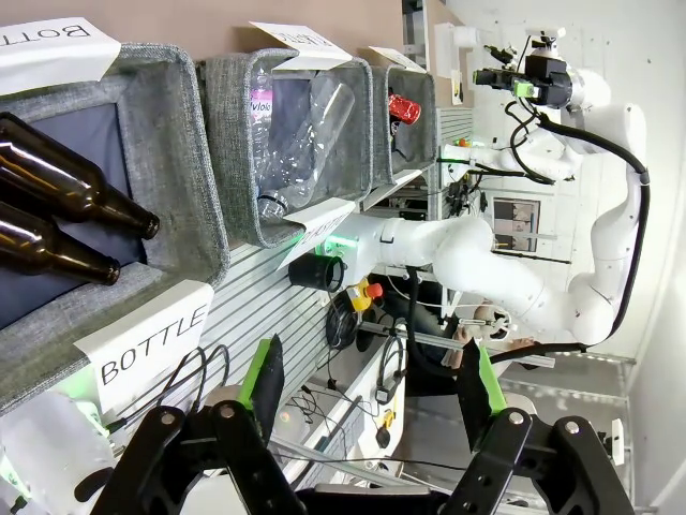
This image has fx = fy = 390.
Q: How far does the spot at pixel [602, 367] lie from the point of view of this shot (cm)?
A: Its depth is about 327.4 centimetres.
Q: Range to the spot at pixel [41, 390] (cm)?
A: It's about 20.2 centimetres away.
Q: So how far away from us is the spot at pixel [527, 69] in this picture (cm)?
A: 55.2 centimetres.
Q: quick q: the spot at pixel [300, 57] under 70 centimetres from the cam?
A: yes
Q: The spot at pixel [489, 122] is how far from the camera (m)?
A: Estimated at 2.818 metres.
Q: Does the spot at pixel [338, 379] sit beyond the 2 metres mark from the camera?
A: no
